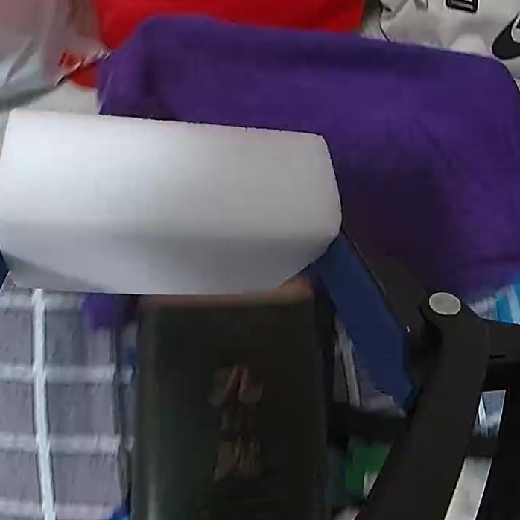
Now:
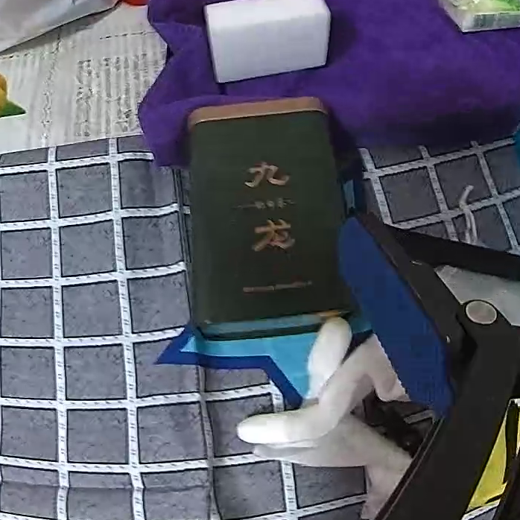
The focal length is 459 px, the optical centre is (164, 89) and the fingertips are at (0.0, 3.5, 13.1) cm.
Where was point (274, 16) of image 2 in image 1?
[253, 142]
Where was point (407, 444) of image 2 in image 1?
out of view
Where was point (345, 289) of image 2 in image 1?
[315, 511]
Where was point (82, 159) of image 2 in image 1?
[0, 300]
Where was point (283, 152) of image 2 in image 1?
[259, 354]
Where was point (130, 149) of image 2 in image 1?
[59, 300]
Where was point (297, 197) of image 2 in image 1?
[272, 413]
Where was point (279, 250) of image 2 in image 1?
[245, 471]
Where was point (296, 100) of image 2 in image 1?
[282, 288]
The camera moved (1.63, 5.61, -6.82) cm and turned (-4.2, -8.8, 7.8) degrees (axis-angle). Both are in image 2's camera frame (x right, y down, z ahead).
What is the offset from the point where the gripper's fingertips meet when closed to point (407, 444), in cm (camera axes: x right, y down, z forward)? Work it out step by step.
In image 1: out of view, so can't triangulate
Estimated depth ≈ 15.9 cm
Right of the camera ≈ 12.7 cm
Down from the camera ≈ 18.5 cm
Offset = (right, down, depth) - fingertips = (12.7, 18.5, 15.9) - (0.0, 3.5, 13.1) = (12.7, 15.0, 2.8) cm
Between the fingers? no
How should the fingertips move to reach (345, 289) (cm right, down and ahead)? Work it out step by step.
In image 1: (315, 511)
Lens distortion: too large to triangulate
Estimated depth ≈ 18.0 cm
Right of the camera ≈ 8.1 cm
Down from the camera ≈ 9.0 cm
Offset = (right, down, depth) - fingertips = (8.1, 9.0, 18.0) - (0.0, 3.5, 13.1) = (8.1, 5.5, 4.9) cm
Between the fingers? no
